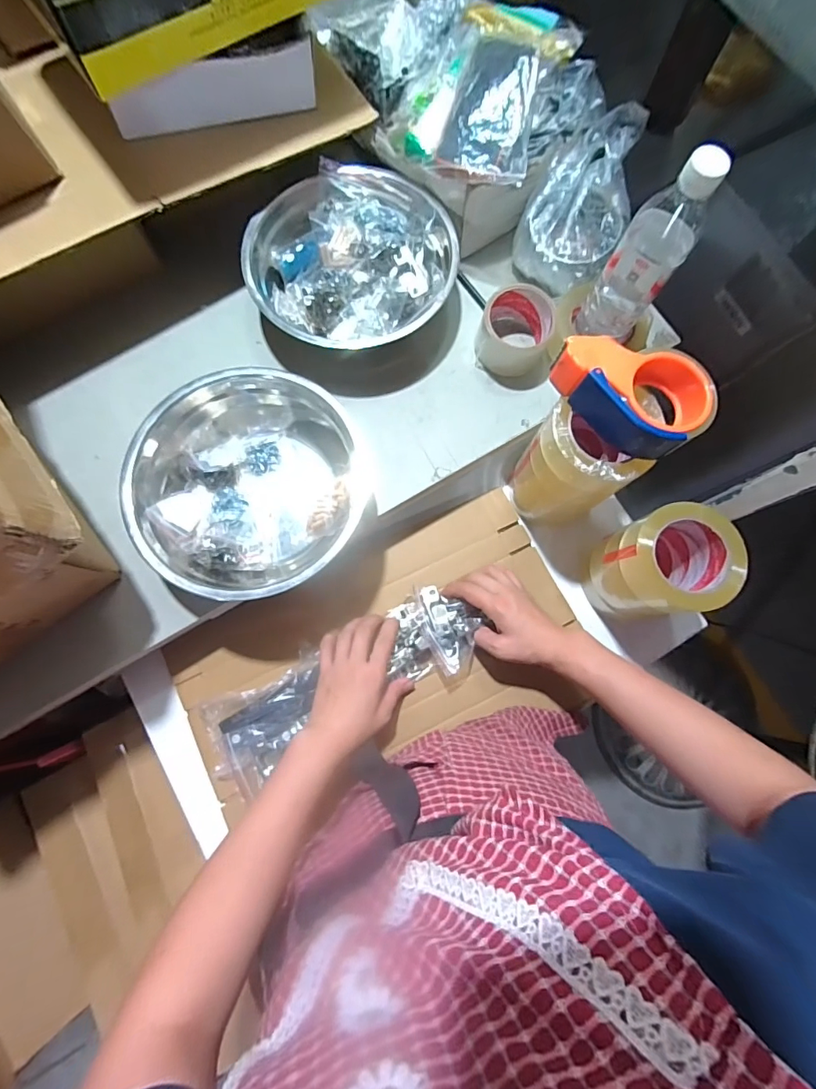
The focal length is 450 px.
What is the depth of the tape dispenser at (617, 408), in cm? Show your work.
Edge pixels: (549, 380), (716, 414)
Real span ≈ 16.2 cm
Span in the image = √((716 − 549)² + (414 − 380)²) = 170 px
Distance from the camera = focal length × real span / span in the image = 450 × 16.2 / 170 = 42.9 cm
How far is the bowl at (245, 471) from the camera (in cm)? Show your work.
Edge pixels: (119, 485), (370, 485)
Real span ≈ 28.1 cm
Span in the image = 370 − 119 = 251 px
Distance from the camera = focal length × real span / span in the image = 450 × 28.1 / 251 = 50.4 cm
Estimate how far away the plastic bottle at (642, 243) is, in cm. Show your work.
Edge pixels: (715, 144), (602, 336)
Real span ≈ 22.7 cm
Span in the image = √((715 − 602)² + (336 − 144)²) = 223 px
Distance from the camera = focal length × real span / span in the image = 450 × 22.7 / 223 = 45.8 cm
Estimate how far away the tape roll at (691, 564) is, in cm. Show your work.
Edge pixels: (618, 558), (748, 558)
Real span ≈ 13.9 cm
Span in the image = 748 − 618 = 130 px
Distance from the camera = focal length × real span / span in the image = 450 × 13.9 / 130 = 48.1 cm
